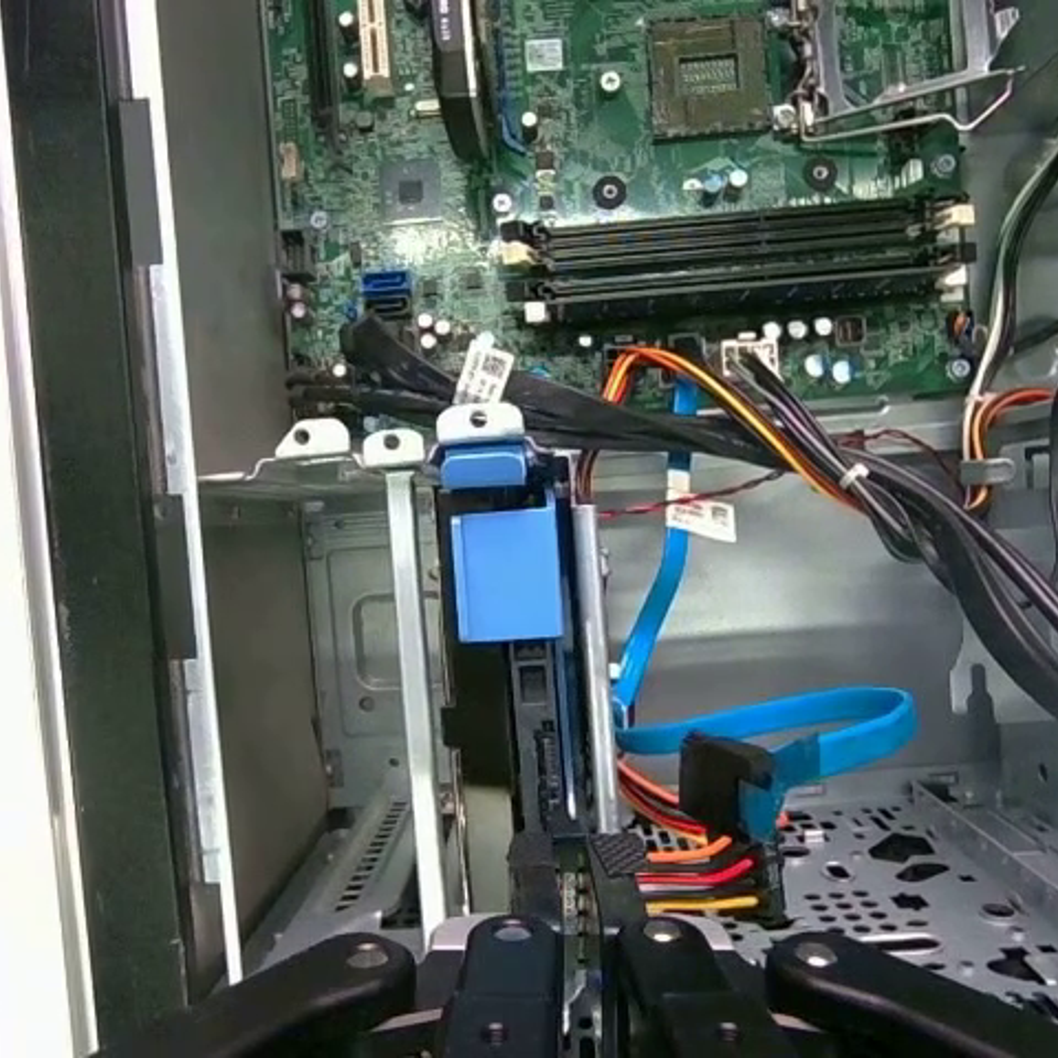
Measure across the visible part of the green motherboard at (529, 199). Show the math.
Real size ≈ 24.0 cm
Edge pixels: (278, 199), (957, 199)
Size in pixels = 957 − 278 = 679 px
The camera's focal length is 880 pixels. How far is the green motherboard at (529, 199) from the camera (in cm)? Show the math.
Distance = focal length × real size ÷ size in pixels = 880 × 24.0 ÷ 679 = 31.1 cm
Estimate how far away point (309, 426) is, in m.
0.18
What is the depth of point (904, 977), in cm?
9.8
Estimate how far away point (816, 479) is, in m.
0.26
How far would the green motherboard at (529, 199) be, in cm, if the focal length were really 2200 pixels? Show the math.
Distance = focal length × real size ÷ size in pixels = 2200 × 24.0 ÷ 679 = 77.8 cm
